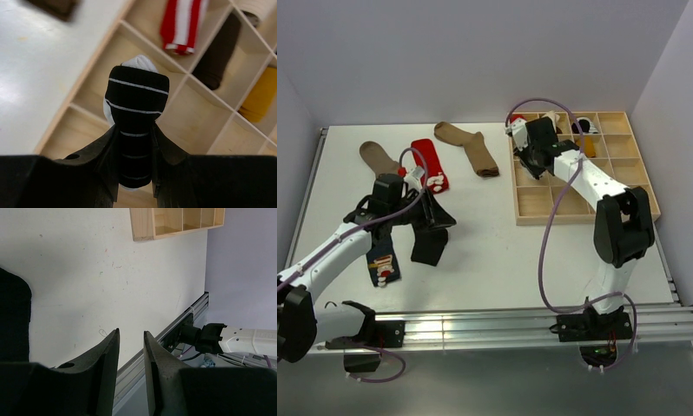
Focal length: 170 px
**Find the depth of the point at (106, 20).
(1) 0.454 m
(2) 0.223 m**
(2)

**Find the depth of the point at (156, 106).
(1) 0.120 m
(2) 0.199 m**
(1)

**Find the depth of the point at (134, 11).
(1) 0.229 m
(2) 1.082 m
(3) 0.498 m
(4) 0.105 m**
(1)

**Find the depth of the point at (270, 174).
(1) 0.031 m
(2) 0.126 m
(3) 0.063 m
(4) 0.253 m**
(1)

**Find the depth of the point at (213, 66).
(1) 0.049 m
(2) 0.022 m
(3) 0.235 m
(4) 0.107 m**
(3)

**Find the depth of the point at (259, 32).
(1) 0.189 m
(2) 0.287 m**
(2)

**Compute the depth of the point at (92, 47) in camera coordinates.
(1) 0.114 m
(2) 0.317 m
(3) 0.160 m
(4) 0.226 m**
(4)

